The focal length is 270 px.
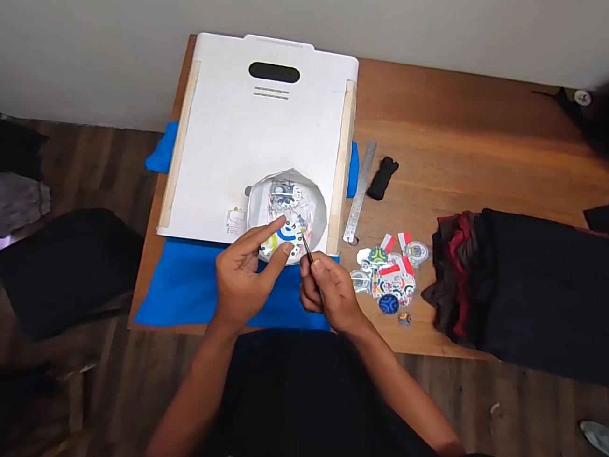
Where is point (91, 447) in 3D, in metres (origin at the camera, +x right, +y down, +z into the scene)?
(-1.025, 1.054, 1.279)

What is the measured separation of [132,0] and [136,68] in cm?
30.8

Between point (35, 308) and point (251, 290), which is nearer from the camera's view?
point (251, 290)

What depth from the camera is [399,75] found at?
90.2 centimetres

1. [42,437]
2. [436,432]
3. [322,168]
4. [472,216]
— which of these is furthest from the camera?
[42,437]

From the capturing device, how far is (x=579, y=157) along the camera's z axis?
83.1cm

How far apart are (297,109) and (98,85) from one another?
1.478m

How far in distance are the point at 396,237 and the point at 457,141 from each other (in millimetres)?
370

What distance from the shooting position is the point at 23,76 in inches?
55.82

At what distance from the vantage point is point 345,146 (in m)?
0.631

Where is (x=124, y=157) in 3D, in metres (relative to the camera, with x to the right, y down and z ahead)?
(-1.090, -0.432, 1.612)

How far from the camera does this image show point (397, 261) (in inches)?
29.91

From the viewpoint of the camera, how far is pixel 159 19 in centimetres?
139.6

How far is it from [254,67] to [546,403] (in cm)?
214.3

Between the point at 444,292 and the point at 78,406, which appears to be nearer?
the point at 444,292

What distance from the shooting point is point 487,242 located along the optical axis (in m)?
0.642

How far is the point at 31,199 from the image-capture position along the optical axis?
1.464 m

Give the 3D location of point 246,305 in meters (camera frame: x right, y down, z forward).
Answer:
(-0.072, 0.096, 0.331)

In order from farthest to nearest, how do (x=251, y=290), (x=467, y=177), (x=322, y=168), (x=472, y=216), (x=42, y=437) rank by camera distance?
(x=42, y=437)
(x=467, y=177)
(x=472, y=216)
(x=322, y=168)
(x=251, y=290)

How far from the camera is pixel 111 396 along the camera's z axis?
1.342 metres

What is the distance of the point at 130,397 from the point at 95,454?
26.3cm

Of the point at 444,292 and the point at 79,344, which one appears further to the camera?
the point at 79,344

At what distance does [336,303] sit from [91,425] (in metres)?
1.670
